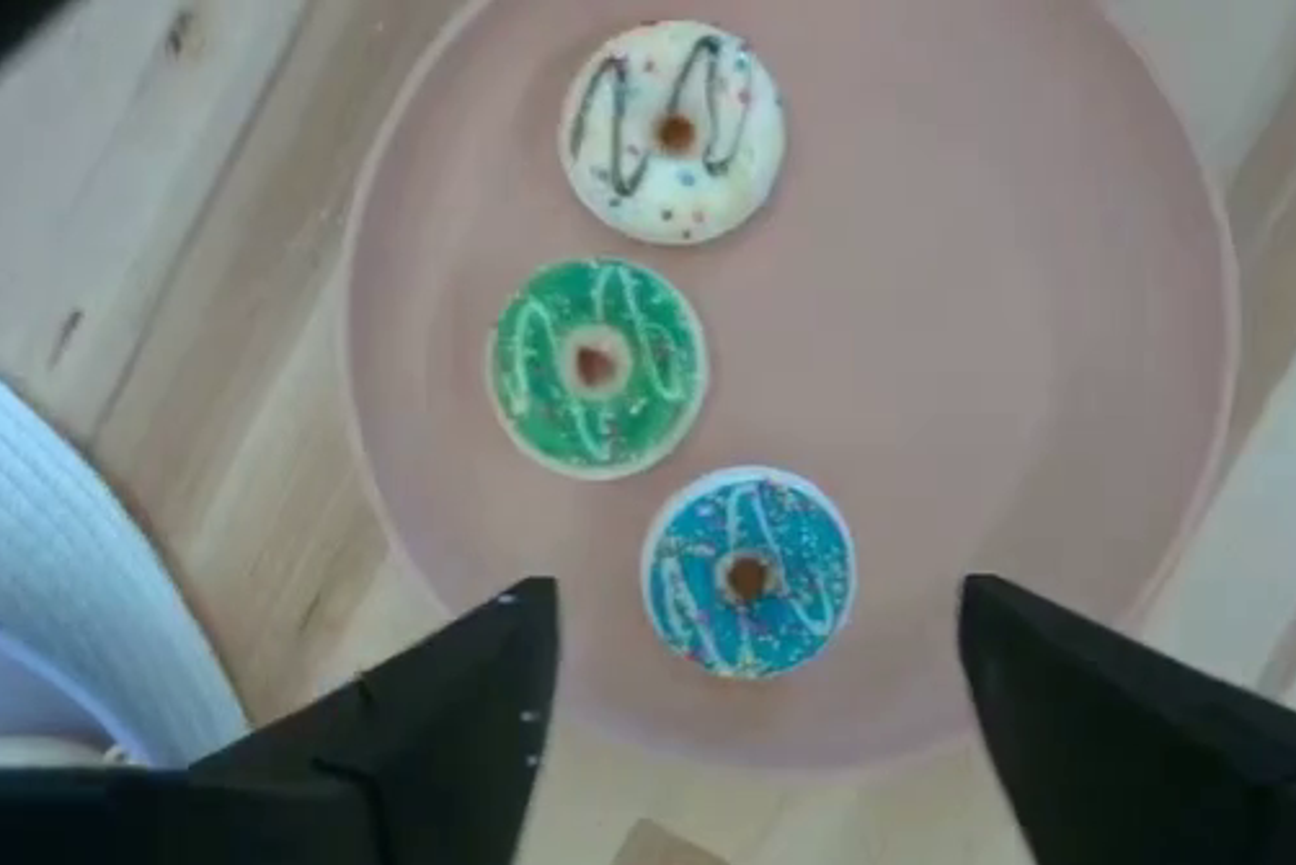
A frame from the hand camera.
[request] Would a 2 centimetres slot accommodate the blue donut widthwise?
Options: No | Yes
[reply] No
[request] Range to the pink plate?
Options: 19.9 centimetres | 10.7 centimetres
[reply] 19.9 centimetres
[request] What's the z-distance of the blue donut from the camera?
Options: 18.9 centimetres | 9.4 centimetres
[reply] 18.9 centimetres
